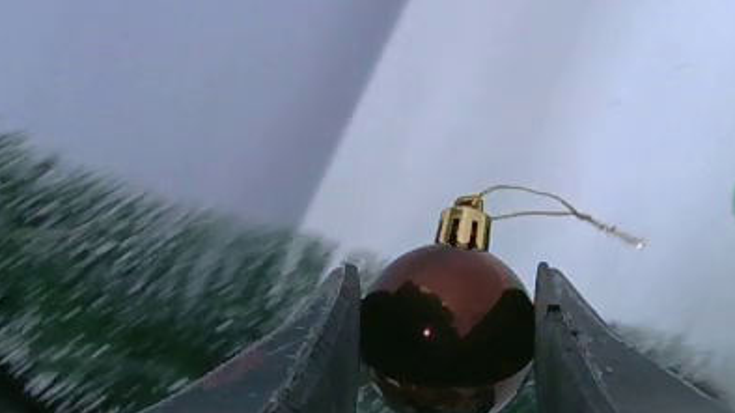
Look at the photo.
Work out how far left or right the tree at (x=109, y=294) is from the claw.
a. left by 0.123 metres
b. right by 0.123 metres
a. left by 0.123 metres
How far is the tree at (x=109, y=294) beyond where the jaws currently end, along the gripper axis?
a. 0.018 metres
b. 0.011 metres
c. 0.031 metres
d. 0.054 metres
d. 0.054 metres
